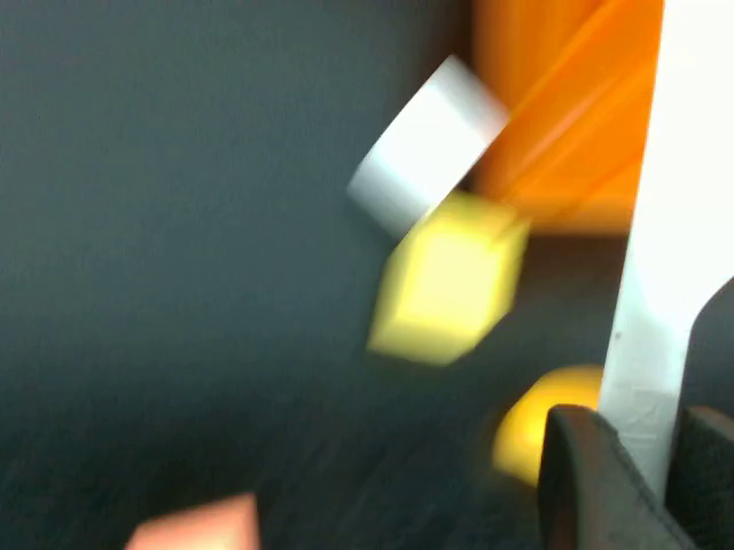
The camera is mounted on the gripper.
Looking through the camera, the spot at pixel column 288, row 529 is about 11.3 in away.
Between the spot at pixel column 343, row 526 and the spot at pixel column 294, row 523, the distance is 0.8 in.
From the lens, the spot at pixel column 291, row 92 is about 14.1 in away.
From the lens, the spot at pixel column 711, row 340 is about 14.6 in away.
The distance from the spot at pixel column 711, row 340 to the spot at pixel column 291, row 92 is 10.1 in.
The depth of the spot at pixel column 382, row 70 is 14.8 in.
